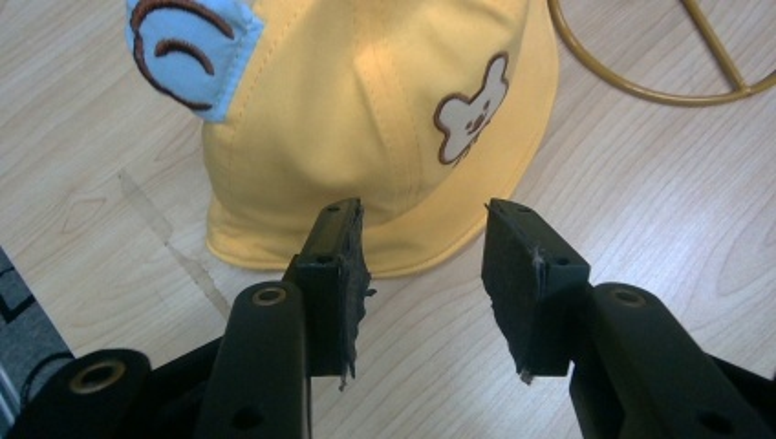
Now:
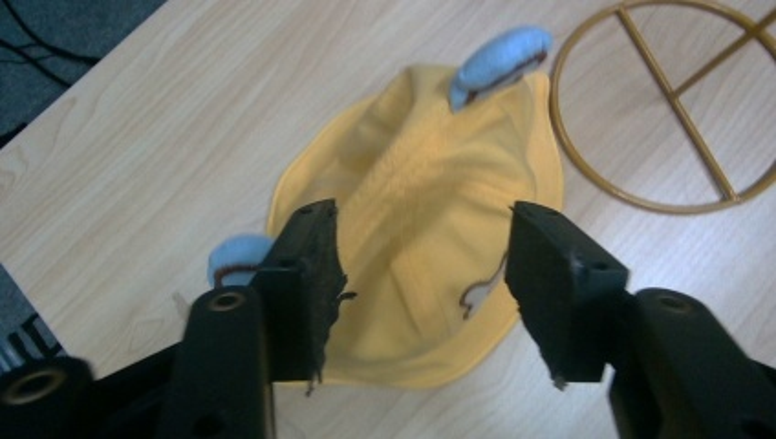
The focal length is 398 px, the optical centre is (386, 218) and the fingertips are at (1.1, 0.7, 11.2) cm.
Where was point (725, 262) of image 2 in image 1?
[734, 156]
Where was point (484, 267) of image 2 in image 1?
[464, 77]
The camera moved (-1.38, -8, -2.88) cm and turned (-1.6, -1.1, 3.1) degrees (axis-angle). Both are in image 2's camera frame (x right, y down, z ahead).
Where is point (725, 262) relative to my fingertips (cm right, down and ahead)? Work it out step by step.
Match in image 1: (734, 156)
Lens distortion: small
With the camera's turn undone = (734, 156) rotated by (1.6, 1.1, -3.1) degrees = (745, 124)
Shift in y = 124 - 262 = -138 px
Pixels from centre = 124 - 218 = -94 px
Depth = (focal length * move down - pixels from centre * move ahead) / shift = (398 * (-8) - (-94) * (-2.88)) / (-138) = (-3184 - 270.72) / (-138) = -3454.72 / (-138) = 25.0 cm
Right of the camera: about 21.6 cm
Down from the camera: about 2.8 cm
Offset = (right, down, depth) - fingertips = (21.6, 2.8, 25.0) - (1.1, 0.7, 11.2) = (20.5, 2.1, 13.8) cm
Would closing now pinch that exact spot? no
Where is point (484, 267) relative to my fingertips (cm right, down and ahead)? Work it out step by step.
Match in image 1: (464, 77)
Lens distortion: small
With the camera's turn undone = (464, 77) rotated by (1.6, 1.1, -3.1) degrees = (465, 60)
Shift in y = 60 - 267 = -207 px
Pixels from centre = 60 - 218 = -158 px
Depth = (focal length * move down - pixels from centre * move ahead) / shift = (398 * (-8) - (-158) * (-2.88)) / (-207) = (-3184 - 455.04) / (-207) = -3639.04 / (-207) = 17.6 cm
Right of the camera = (x - centre x) * depth / focal length = (484 - 386) * 17.6 / 398 = 4.3 cm
Down from the camera = (y - centre y) * depth / focal length = (267 - 218) * 17.6 / 398 = 2.2 cm
Offset = (right, down, depth) - fingertips = (4.3, 2.2, 17.6) - (1.1, 0.7, 11.2) = (3.2, 1.5, 6.4) cm
Would closing now pinch that exact spot? no
